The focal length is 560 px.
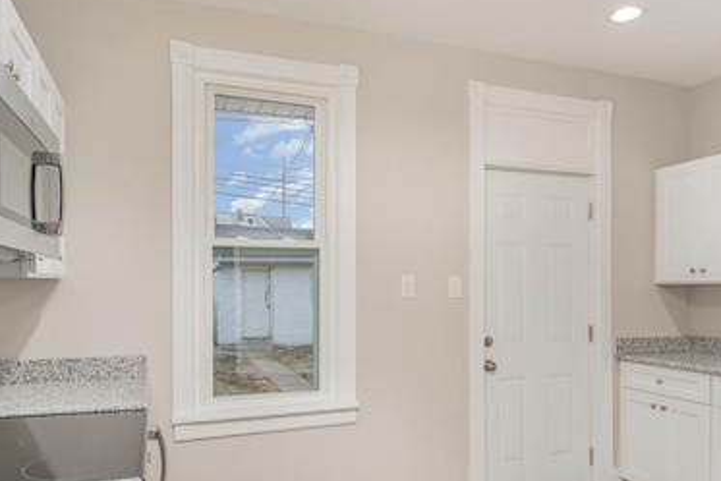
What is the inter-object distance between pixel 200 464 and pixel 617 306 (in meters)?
2.73

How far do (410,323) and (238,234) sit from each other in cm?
106

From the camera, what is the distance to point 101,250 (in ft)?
8.72

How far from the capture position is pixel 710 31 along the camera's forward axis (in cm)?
317

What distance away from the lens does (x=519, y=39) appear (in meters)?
3.29

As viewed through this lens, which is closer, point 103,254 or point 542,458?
point 103,254

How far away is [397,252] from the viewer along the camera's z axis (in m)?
3.17

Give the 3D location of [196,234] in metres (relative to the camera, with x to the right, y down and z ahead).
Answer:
(-0.81, -0.02, 2.81)

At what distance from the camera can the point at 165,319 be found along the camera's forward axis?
2721 mm

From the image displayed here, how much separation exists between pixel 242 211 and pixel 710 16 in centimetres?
262

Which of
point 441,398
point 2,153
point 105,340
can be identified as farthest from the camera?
point 441,398

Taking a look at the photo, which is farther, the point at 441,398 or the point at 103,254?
the point at 441,398

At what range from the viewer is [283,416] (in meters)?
2.87

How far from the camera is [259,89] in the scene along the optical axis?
301 centimetres

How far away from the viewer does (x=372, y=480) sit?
300 cm

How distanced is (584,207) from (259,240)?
2.11m

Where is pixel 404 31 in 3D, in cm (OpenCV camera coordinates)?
(25, -113, 321)

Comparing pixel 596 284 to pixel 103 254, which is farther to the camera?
pixel 596 284

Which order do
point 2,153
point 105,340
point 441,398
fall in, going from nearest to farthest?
1. point 2,153
2. point 105,340
3. point 441,398

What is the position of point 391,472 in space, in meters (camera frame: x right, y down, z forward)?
(0.17, 1.30, 3.04)

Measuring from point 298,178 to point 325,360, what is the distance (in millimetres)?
992

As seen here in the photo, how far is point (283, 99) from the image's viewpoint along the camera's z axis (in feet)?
10.1

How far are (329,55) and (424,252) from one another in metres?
1.18
